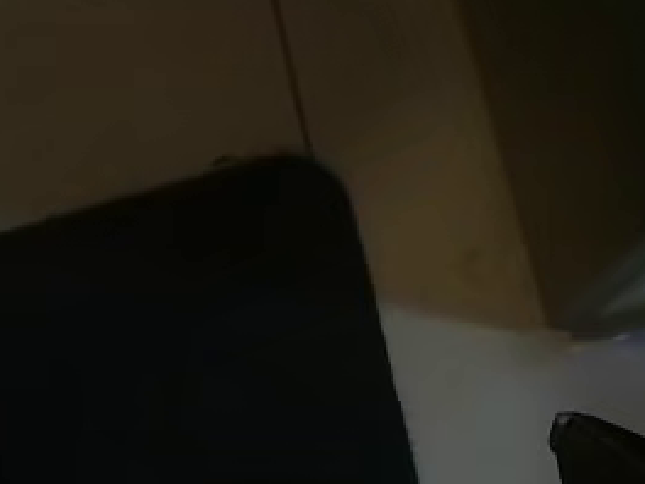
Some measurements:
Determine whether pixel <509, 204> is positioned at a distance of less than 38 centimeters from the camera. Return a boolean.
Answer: False
